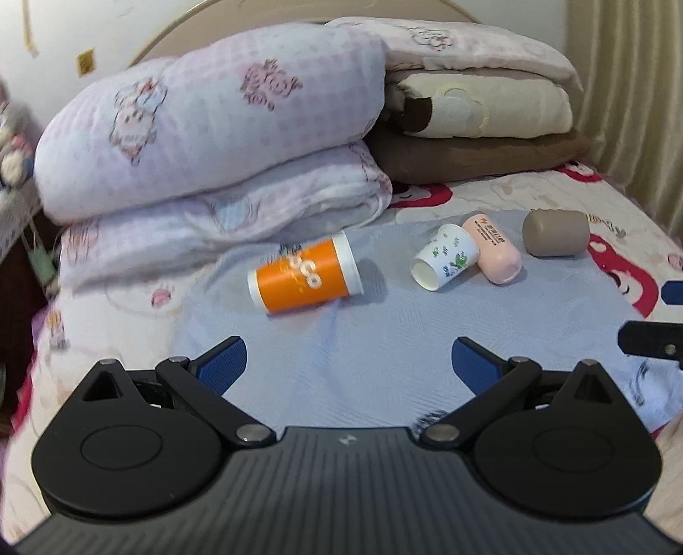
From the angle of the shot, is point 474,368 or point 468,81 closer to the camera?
point 474,368

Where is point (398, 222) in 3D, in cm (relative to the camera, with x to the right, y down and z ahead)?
(10.5, -10.1, 58.1)

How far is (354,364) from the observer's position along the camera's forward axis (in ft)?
1.18

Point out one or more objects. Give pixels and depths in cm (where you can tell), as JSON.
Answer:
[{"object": "plush toy", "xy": [9, 144]}, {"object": "orange cup", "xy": [305, 276], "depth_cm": 38.5}, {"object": "pink cup", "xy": [497, 255], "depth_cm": 39.8}, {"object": "taupe cup", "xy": [556, 233], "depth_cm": 41.5}, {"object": "curtain", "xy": [636, 84]}, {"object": "pale blue mat", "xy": [385, 343], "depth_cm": 37.6}]

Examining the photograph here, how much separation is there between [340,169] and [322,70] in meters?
0.17

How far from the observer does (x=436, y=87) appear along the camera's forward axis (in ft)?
1.75

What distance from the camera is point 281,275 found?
0.39 m

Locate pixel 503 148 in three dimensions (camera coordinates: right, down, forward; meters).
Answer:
(0.382, -0.300, 0.645)

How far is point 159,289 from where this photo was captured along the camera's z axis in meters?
0.50

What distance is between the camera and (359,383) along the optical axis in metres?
0.34

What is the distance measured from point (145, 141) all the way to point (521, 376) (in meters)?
0.50

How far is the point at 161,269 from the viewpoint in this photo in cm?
51.5

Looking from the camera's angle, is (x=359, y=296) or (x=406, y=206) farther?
(x=406, y=206)

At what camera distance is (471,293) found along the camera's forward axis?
41.9cm

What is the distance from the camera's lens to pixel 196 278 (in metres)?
0.51

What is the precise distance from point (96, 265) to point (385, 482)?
58.4 cm

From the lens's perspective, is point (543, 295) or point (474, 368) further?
point (543, 295)

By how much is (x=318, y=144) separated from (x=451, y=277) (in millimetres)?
285
